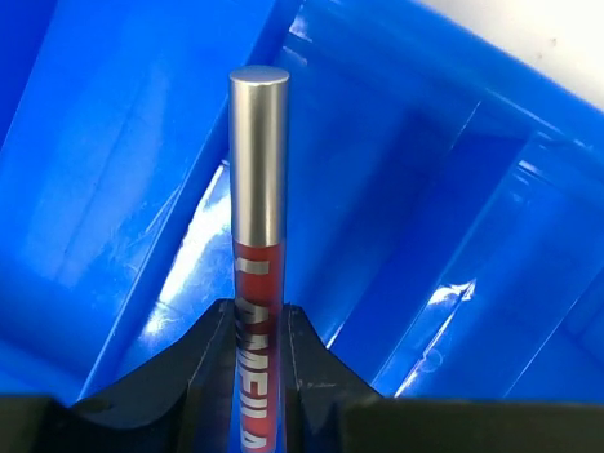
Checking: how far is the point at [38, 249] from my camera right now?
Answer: ~21cm.
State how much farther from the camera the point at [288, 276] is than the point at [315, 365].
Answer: ~12cm.
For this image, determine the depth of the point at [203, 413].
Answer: ~8cm.
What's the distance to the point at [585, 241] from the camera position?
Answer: ~21cm.
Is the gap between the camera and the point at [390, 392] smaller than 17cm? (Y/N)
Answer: N.
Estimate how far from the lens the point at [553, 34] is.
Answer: ~20cm.
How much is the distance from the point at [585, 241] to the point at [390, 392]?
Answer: ~10cm.
